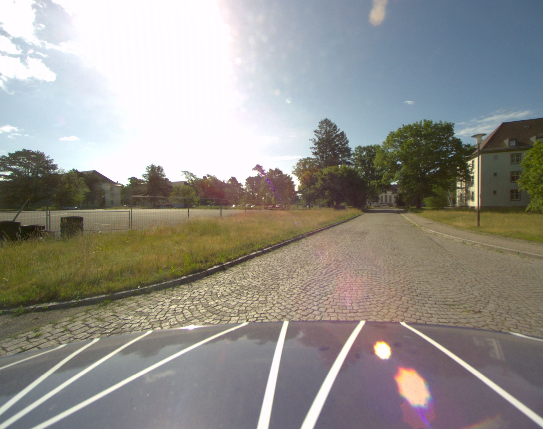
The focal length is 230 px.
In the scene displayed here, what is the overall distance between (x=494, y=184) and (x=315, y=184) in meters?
36.0

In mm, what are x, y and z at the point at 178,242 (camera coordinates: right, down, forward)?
(-3558, 1069, 9102)

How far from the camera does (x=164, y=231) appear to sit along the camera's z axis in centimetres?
1038

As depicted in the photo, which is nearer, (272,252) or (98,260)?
(98,260)

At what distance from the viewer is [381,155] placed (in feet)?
153

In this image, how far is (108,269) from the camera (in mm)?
5347

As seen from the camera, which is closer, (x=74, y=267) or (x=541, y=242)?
(x=74, y=267)

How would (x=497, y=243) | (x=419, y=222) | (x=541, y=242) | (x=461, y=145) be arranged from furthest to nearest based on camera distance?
(x=461, y=145) → (x=419, y=222) → (x=497, y=243) → (x=541, y=242)

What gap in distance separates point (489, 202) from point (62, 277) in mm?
60612

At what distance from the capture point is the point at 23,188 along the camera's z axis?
73873 mm

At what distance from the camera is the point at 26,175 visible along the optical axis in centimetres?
7404

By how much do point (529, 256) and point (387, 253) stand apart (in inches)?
173

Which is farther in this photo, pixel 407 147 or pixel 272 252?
pixel 407 147

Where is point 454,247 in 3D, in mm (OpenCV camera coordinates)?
(7501, 1356, 8761)

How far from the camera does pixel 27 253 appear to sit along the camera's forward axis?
6.51 m

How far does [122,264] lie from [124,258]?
423mm

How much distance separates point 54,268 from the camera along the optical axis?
5.94 m

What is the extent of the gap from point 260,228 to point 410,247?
677 centimetres

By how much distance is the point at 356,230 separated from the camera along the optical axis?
587 inches

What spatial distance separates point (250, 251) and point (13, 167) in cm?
10300

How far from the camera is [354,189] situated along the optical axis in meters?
51.1

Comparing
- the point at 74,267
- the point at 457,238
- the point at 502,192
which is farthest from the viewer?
the point at 502,192

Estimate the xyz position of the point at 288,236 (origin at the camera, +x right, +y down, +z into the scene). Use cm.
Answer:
(93, 107, 1139)
